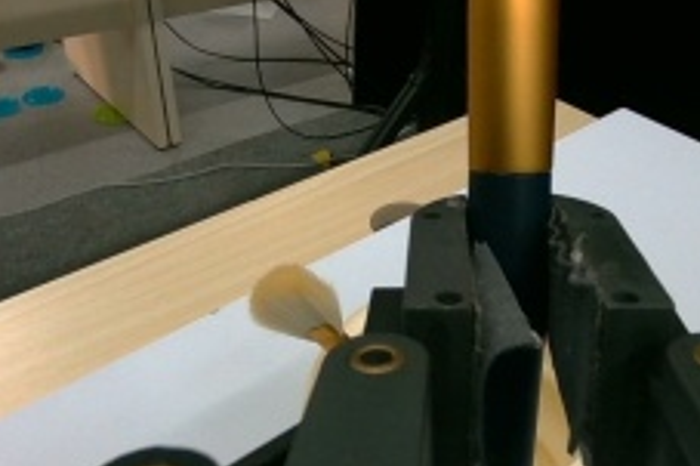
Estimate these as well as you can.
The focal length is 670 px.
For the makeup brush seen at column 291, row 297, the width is 25 mm.
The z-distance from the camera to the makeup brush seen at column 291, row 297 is 180 mm.
